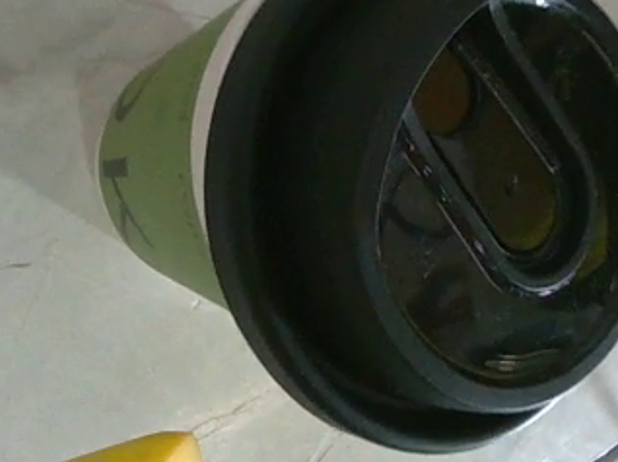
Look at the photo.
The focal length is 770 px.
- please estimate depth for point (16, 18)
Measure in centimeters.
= 20.0
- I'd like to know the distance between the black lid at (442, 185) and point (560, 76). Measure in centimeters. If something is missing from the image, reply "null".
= 3.2
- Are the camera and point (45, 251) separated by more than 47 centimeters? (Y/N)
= N
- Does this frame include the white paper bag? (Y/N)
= N
